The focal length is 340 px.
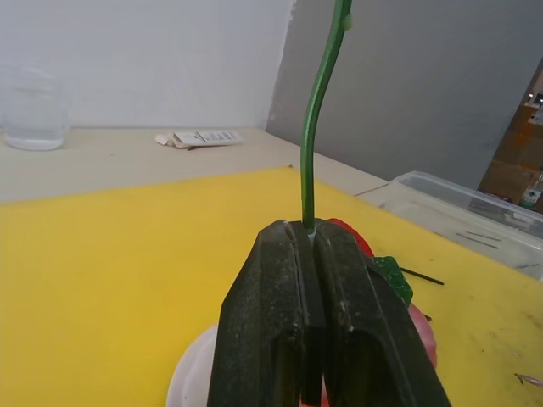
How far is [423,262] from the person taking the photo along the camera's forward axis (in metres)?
0.357

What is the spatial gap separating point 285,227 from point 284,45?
911 millimetres

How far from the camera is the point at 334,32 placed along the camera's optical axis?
74 mm

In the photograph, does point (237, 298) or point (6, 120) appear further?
point (6, 120)

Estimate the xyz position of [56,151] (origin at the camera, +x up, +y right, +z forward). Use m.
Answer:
(0.066, -0.296, 0.452)

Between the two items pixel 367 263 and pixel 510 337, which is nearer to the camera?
pixel 367 263

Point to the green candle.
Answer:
(314, 109)

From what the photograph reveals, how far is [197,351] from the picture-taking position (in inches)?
6.50

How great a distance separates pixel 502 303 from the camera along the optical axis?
0.311 metres

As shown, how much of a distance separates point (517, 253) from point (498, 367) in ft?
0.916

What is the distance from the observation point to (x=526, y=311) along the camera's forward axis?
30.9 cm

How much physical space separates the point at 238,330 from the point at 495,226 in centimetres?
55.2

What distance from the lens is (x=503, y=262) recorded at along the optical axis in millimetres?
415

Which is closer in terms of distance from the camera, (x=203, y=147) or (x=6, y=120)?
(x=6, y=120)

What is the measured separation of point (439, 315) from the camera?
0.897ft

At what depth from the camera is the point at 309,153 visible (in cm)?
8.6

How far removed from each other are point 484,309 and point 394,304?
0.296 m

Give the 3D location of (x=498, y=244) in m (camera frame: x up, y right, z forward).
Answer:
(-0.062, 0.310, 0.461)
